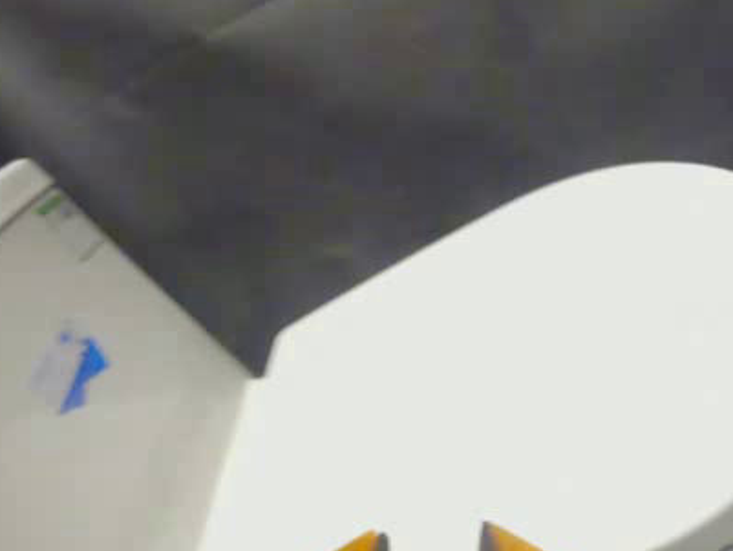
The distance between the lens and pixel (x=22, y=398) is 32.6 cm.
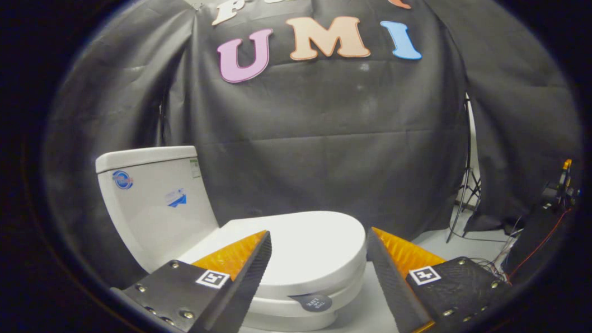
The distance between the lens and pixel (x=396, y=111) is 64.5 cm.
